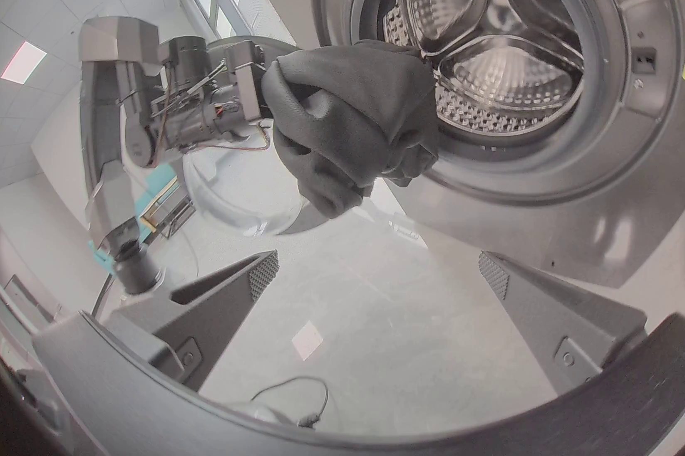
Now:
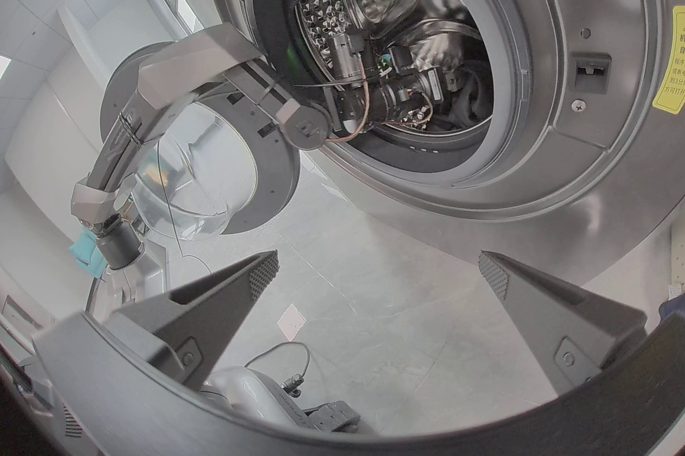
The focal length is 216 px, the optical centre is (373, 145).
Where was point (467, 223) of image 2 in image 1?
[538, 213]
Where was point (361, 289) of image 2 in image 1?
[413, 297]
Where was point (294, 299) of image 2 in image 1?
[337, 307]
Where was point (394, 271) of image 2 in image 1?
[447, 278]
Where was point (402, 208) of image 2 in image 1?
[468, 207]
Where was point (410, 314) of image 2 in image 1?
[466, 320]
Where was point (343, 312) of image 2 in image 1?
[392, 320]
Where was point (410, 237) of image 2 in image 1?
[463, 244]
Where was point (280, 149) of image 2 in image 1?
hidden
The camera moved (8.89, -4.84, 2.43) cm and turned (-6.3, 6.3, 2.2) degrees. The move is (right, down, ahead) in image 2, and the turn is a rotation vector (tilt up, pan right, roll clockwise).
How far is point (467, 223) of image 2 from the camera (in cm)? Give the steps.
In image 1: (538, 213)
Lens distortion: too large to triangulate
Depth by eye: about 28.0 cm
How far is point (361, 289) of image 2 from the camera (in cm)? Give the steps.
In image 1: (413, 297)
Lens distortion: too large to triangulate
Depth by eye: about 49.4 cm
